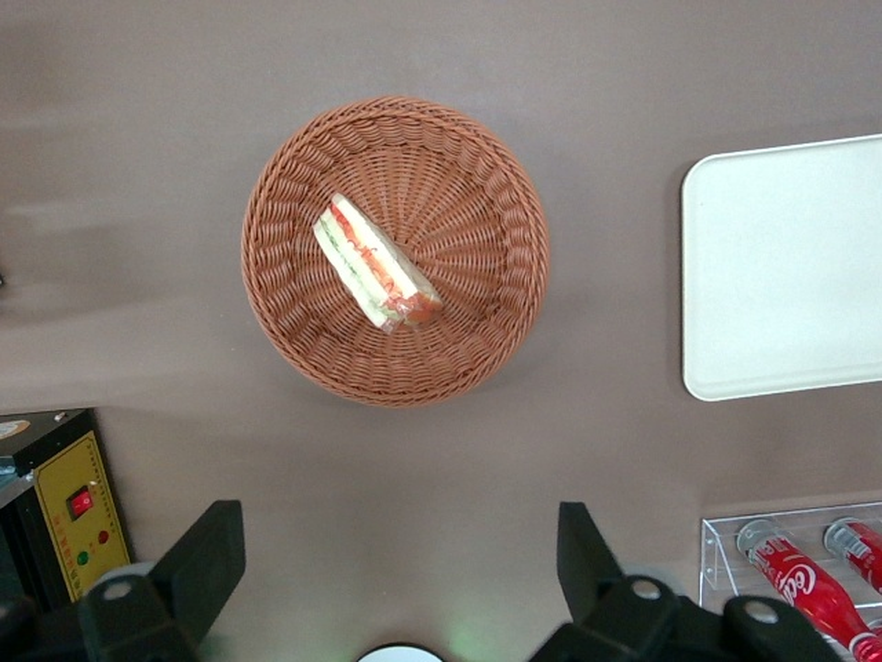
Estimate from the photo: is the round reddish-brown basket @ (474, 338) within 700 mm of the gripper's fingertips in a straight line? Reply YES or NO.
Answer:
YES
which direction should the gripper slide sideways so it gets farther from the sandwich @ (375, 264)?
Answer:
Right
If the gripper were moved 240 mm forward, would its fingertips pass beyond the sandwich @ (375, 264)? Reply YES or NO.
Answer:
NO
